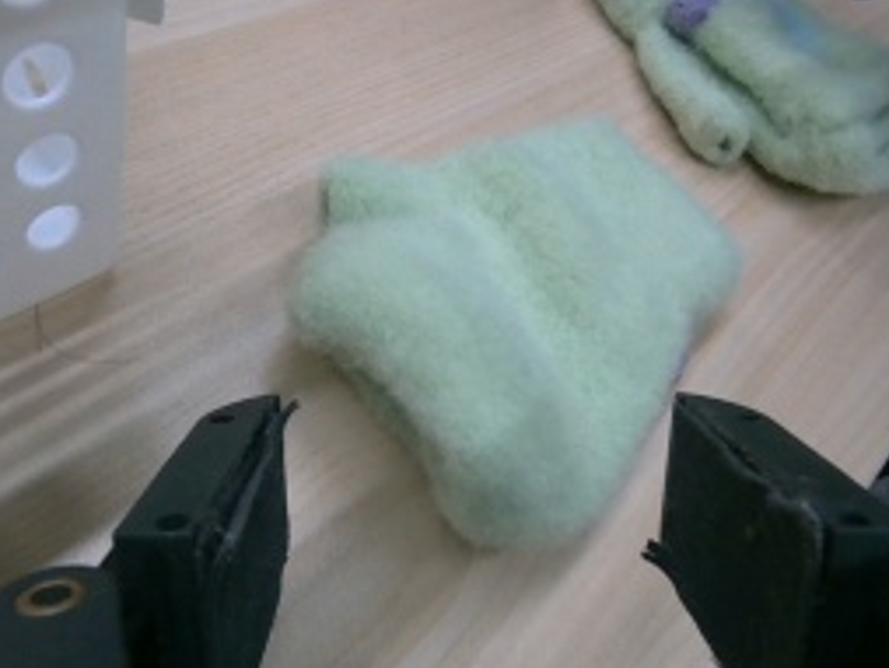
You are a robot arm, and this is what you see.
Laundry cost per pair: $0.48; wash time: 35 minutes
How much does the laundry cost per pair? $0.48 per pair
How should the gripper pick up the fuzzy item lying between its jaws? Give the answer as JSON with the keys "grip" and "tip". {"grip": "gentle pinch", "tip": "close the jaws around the soft fabric and lift slowly so it doesn't slip"}
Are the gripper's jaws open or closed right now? Open, not holding anything
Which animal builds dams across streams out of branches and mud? The beaver
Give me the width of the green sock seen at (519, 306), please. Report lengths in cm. 8.3 cm.
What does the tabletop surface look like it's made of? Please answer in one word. Wood
